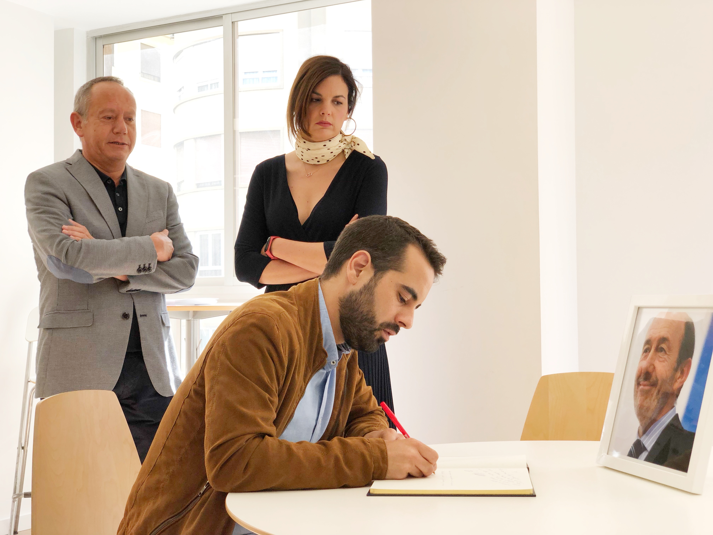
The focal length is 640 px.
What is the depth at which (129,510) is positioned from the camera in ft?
3.62

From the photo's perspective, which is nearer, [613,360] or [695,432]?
[695,432]

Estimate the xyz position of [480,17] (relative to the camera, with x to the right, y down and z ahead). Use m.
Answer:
(0.48, -0.97, 2.47)

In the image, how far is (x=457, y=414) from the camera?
2488 mm

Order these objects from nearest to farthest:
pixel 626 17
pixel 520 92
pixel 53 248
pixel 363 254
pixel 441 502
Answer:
pixel 441 502 → pixel 363 254 → pixel 53 248 → pixel 520 92 → pixel 626 17

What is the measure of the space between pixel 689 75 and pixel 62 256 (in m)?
2.61

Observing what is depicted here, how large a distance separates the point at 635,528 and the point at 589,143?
2.44 metres

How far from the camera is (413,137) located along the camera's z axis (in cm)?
260

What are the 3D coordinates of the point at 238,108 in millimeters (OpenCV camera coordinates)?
(-799, -1081, 4332)

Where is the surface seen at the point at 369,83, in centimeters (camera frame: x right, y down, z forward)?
(8, -117, 405)

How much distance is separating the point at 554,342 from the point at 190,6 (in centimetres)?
333

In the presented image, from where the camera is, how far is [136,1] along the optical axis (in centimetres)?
421

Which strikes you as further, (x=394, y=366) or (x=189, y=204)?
(x=189, y=204)

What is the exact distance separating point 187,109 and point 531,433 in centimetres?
355

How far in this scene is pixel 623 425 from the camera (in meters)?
1.14

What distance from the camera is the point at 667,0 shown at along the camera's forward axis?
2809 millimetres

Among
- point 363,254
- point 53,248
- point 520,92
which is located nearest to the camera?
point 363,254

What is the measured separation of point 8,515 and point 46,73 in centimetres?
249

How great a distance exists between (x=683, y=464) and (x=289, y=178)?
1.42 m

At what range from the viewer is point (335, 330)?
48.6 inches

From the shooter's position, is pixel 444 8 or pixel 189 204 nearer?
pixel 444 8

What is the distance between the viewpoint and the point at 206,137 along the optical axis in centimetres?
443

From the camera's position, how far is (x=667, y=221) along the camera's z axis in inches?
110
